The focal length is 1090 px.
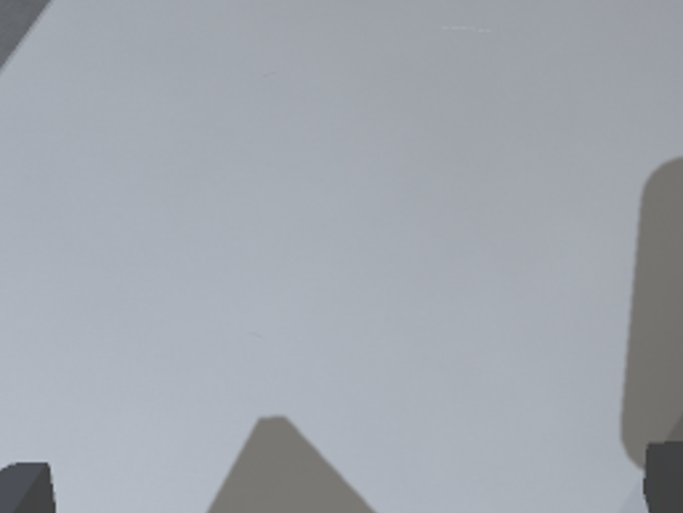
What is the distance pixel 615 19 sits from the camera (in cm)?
24.2

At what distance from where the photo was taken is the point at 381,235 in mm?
206

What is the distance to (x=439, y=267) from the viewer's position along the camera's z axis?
203 mm

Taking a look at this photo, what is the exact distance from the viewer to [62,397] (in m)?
0.18

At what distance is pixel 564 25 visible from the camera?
9.43 inches

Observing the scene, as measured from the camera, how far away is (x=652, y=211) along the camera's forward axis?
8.46 inches

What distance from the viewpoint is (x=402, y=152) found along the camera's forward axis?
0.22 metres
